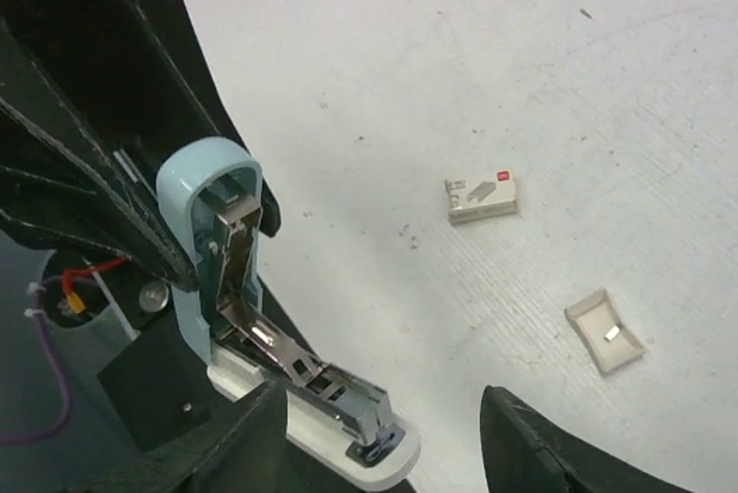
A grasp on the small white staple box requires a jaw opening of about 30 millimeters.
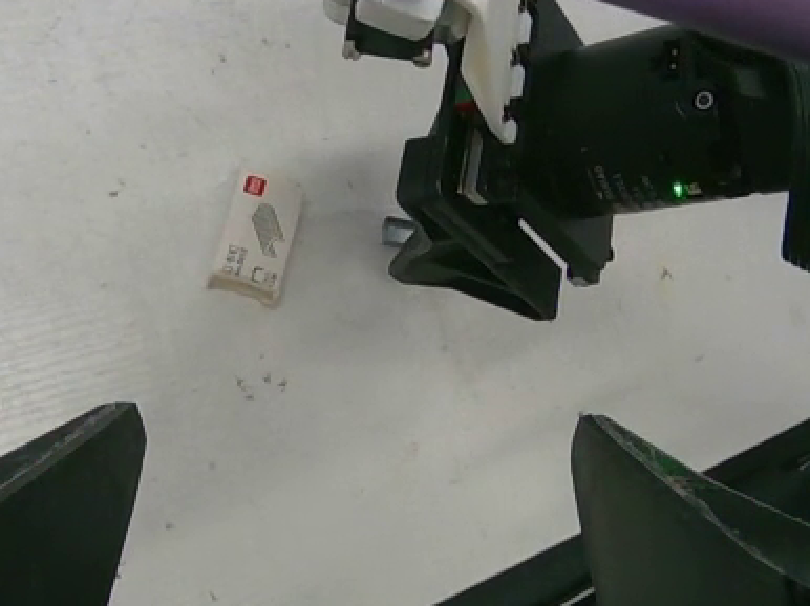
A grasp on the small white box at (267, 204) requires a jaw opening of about 29 millimeters.
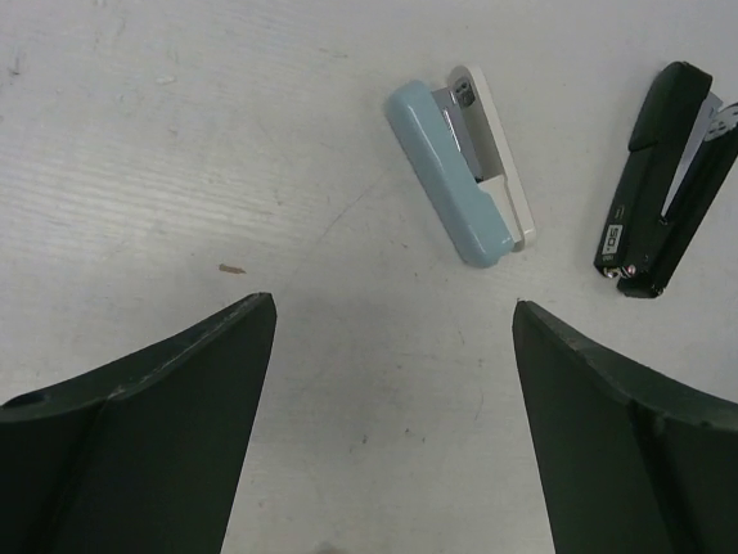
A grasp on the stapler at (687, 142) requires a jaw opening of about 57 millimeters.
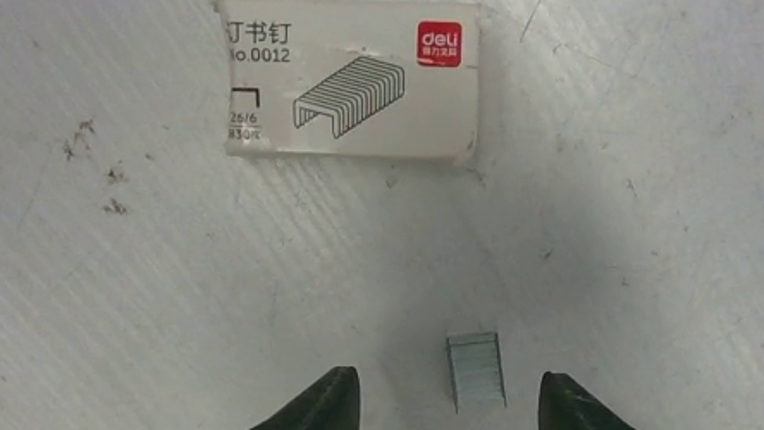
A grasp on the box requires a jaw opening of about 28 millimeters.
